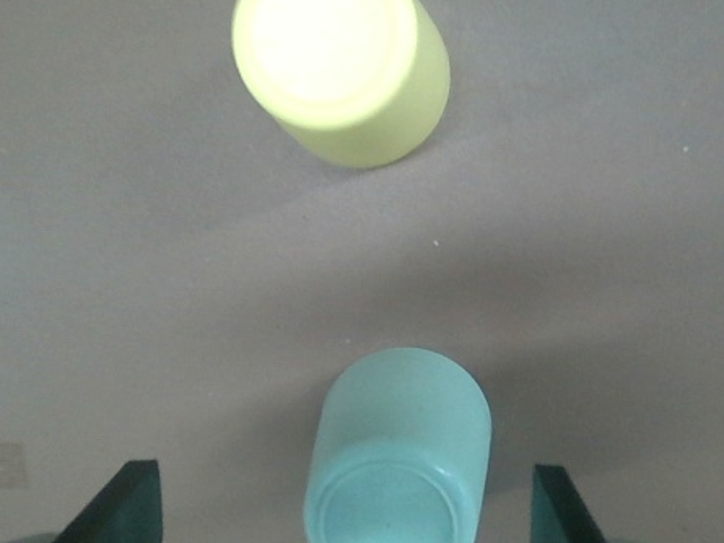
The spot at (599, 298) further away than the cup at pixel (397, 475)?
Answer: Yes
What distance is the spot at (161, 13) from the camera at? Round it.
Answer: 27 cm
What's the camera's distance to the spot at (5, 80)? Round it.
Answer: 29 cm
